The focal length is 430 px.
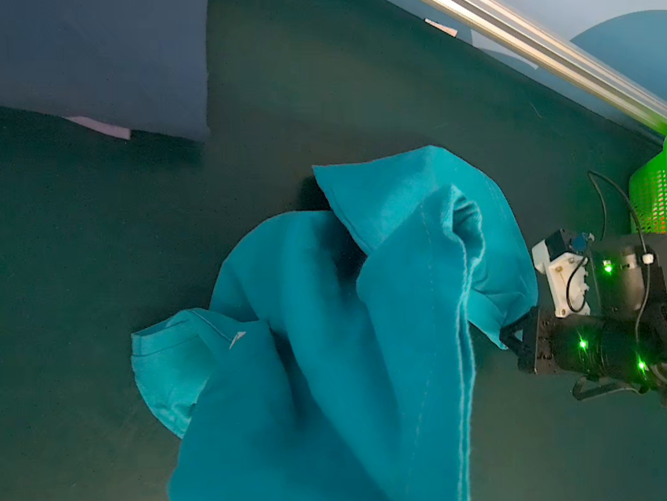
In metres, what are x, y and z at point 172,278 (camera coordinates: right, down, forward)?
(-0.129, 0.023, 0.408)

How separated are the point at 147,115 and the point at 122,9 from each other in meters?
0.081

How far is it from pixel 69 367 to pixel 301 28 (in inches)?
14.31

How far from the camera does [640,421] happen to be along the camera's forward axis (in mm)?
546

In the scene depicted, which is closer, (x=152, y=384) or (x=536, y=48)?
(x=152, y=384)

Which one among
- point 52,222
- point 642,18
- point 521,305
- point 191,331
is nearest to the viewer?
point 191,331

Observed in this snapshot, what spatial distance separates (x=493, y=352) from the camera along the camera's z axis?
1.606ft

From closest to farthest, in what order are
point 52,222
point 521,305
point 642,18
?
point 52,222, point 521,305, point 642,18

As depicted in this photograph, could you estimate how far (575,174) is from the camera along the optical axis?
590mm

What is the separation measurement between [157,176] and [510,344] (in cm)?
38.9

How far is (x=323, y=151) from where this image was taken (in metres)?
0.471

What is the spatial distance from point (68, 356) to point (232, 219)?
0.153 meters

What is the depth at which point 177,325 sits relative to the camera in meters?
0.362

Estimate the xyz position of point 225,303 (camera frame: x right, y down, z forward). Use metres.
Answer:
(-0.079, 0.039, 0.368)

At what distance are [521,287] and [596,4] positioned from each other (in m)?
0.368

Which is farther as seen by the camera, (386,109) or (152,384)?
(386,109)

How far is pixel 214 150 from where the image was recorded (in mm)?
438

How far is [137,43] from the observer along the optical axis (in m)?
0.392

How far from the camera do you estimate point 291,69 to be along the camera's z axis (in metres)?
0.477

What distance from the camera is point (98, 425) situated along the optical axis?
1.231ft

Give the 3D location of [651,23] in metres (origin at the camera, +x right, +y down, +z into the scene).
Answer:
(0.430, -0.291, 0.499)

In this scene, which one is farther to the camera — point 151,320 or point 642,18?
point 642,18

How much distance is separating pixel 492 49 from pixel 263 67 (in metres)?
0.315
